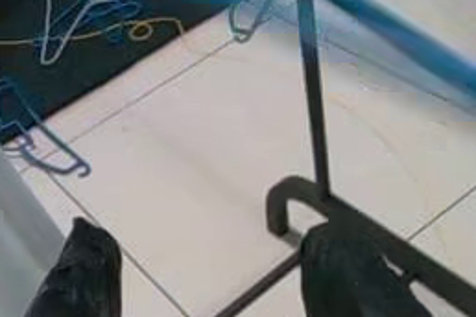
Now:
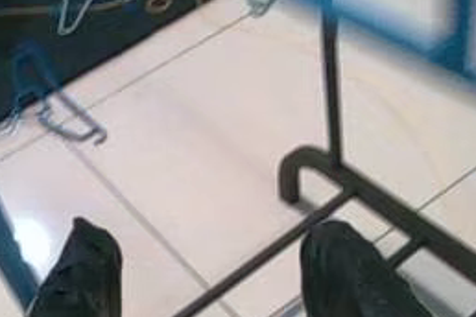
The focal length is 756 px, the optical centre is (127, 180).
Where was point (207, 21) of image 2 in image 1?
[190, 49]
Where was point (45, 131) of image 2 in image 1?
[28, 165]
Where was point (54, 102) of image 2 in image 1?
[36, 135]
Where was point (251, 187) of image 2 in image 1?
[239, 219]
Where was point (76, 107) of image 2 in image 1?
[59, 140]
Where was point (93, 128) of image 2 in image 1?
[76, 161]
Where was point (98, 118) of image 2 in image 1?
[81, 151]
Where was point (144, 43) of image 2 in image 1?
[127, 73]
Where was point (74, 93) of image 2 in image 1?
[57, 125]
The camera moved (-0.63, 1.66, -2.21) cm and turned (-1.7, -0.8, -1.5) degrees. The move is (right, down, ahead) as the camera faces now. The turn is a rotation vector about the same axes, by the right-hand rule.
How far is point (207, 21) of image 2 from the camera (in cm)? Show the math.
Same point in image 1: (190, 49)
Lens distortion: small
Corrected for the turn = (190, 49) rotated by (1.7, 0.8, 1.5) degrees = (205, 27)
Shift in y = 27 - 21 = 6 px, too small to triangulate
Depth by eye ≈ 129.0 cm
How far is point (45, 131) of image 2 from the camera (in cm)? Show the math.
Same point in image 1: (28, 165)
Lens distortion: small
Corrected for the turn = (28, 165) rotated by (1.7, 0.8, 1.5) degrees = (39, 140)
Shift in y = 140 - 131 = 9 px, too small to triangulate
Depth by eye ≈ 119.3 cm
